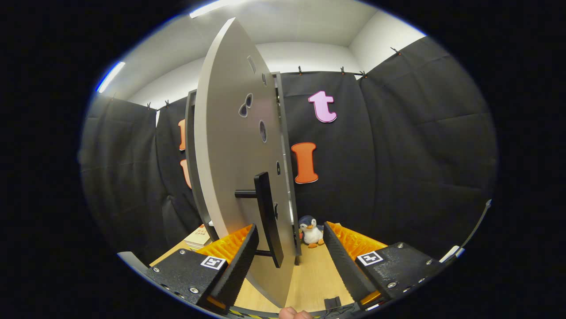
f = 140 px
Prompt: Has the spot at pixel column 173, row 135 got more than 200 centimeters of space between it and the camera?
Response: No.

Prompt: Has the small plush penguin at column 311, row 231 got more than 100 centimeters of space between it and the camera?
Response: No.

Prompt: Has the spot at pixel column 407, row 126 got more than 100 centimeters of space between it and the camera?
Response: No.

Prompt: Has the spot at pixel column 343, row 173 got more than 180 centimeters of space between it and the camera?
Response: No.

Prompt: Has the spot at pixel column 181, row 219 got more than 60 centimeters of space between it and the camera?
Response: Yes.

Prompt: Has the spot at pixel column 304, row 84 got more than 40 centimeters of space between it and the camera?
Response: Yes.

